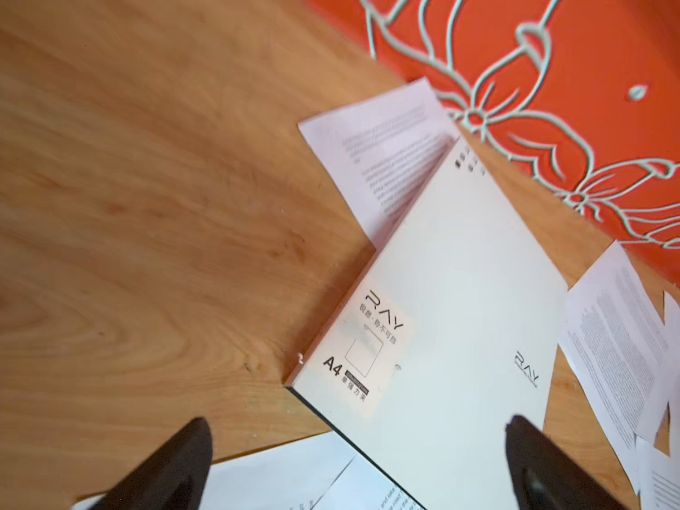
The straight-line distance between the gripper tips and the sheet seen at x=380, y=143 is 27.5 cm.
